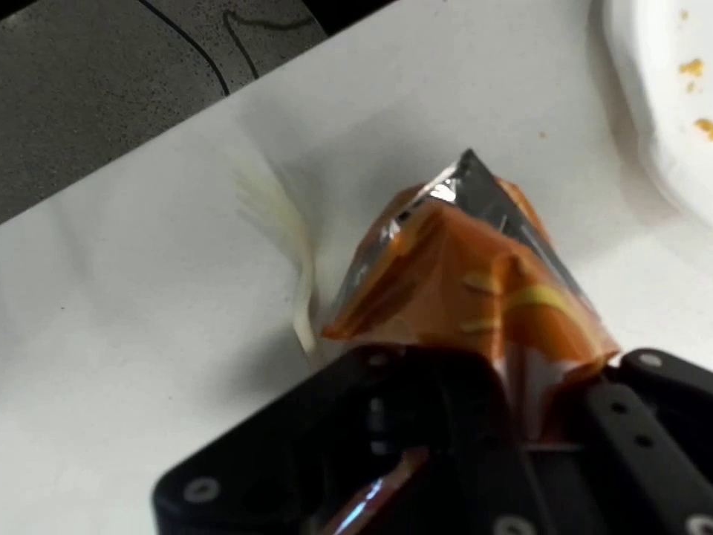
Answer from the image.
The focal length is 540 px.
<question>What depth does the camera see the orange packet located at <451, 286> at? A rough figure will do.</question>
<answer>about 12 cm</answer>
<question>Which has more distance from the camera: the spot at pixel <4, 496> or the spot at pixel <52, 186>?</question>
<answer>the spot at pixel <52, 186></answer>
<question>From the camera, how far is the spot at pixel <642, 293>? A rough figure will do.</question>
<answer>about 18 cm</answer>
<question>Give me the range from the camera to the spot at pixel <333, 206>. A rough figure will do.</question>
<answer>about 19 cm</answer>
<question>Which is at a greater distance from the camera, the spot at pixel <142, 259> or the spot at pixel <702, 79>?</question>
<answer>the spot at pixel <142, 259></answer>
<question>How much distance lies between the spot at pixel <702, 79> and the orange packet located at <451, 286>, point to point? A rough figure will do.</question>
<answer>about 11 cm</answer>
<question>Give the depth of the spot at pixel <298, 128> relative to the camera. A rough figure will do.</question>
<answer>about 18 cm</answer>
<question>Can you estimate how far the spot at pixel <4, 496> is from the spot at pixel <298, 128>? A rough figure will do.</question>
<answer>about 19 cm</answer>
